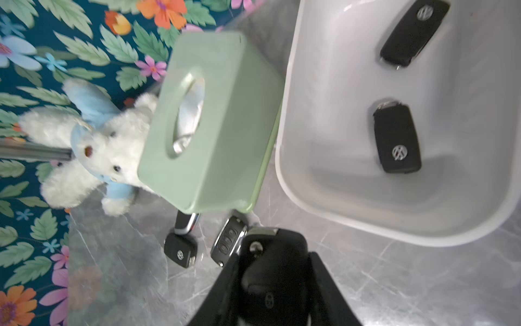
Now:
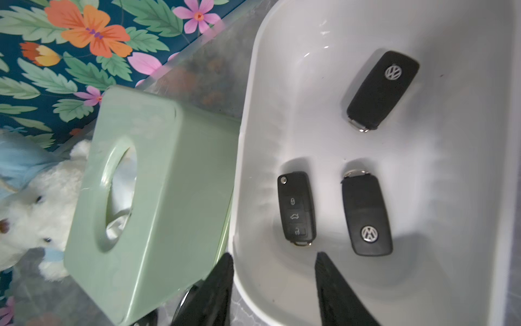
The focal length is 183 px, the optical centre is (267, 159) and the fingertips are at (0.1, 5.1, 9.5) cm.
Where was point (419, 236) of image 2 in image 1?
[445, 157]
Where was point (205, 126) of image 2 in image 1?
[259, 61]
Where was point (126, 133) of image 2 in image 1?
[197, 64]
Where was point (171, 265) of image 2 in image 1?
[224, 176]
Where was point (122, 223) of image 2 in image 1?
[185, 142]
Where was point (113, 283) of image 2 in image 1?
[180, 179]
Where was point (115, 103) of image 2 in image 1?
[186, 42]
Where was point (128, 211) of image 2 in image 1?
[190, 134]
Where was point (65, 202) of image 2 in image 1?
[133, 137]
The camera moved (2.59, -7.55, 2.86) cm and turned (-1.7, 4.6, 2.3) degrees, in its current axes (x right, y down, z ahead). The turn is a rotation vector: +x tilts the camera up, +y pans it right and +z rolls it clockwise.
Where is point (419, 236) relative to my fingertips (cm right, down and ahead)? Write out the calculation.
Same point in image 1: (445, 157)
Lens distortion: small
With the camera's turn undone = (445, 157) rotated by (1.7, -4.6, -2.3) degrees = (418, 146)
Disparity in y = 146 - 236 = -90 px
Pixels from centre = 146 - 159 = -13 px
Depth = (focal length · move down - pixels from centre · move ahead) / disparity = (183 · (-7.55) - (-13) · 2.86) / (-90) = (-1381.65 - (-37.18)) / (-90) = -1344.47 / (-90) = 14.9 cm
Right of the camera ≈ 12.4 cm
Down from the camera ≈ 5.9 cm
From the fingertips = (right, down, depth) - fingertips = (12.4, 5.9, 14.9) - (0.1, 5.1, 9.5) = (12.3, 0.8, 5.4) cm
Is that point where the fingertips would close? no
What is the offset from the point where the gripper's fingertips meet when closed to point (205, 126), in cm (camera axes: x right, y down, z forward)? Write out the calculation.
Same point in image 1: (259, 61)
Lens distortion: small, but non-square pixels can throw off triangulation
Estimated depth ≈ 15.8 cm
Right of the camera ≈ -5.3 cm
Down from the camera ≈ -2.6 cm
From the fingertips = (right, down, depth) - fingertips = (-5.3, -2.6, 15.8) - (0.1, 5.1, 9.5) = (-5.4, -7.7, 6.3) cm
Is that point where the fingertips would close? no
